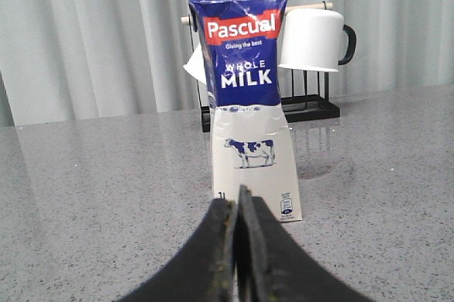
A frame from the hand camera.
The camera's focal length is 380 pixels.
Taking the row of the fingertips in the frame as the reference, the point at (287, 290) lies below it.
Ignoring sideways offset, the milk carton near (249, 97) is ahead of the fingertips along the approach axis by 17 centimeters.
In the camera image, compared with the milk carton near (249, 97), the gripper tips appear lower.
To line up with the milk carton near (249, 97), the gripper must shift right.
